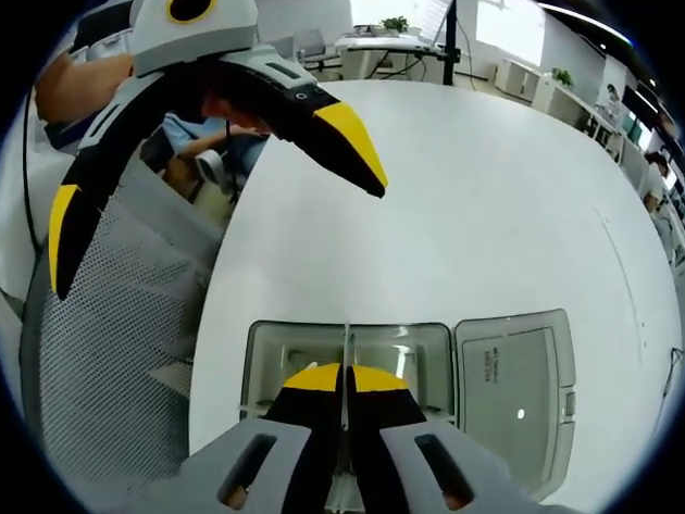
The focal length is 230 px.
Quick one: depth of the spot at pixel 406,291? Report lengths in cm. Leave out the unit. 17.6
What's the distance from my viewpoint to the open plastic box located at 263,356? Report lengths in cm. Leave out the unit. 12.7
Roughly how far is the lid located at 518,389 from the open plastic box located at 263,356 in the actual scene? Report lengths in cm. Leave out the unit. 17.3
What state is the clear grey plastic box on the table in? It's open, with its lid folded out flat to the right.
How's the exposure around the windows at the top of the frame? The windows are blown out to white.
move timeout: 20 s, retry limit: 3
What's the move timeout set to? 20 s
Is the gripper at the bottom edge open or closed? Closed, or very nearly
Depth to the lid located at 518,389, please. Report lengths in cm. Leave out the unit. 10.2
